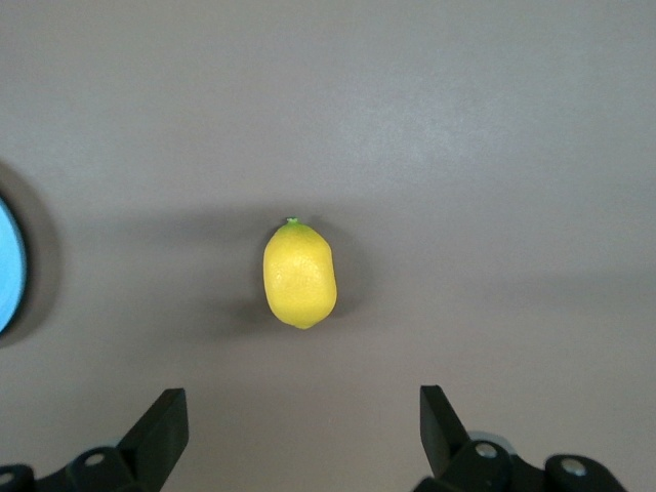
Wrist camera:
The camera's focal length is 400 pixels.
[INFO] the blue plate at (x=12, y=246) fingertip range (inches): 13.2
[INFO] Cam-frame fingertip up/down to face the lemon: up
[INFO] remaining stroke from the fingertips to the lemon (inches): 5.8
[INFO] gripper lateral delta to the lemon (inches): 0.4 to the left
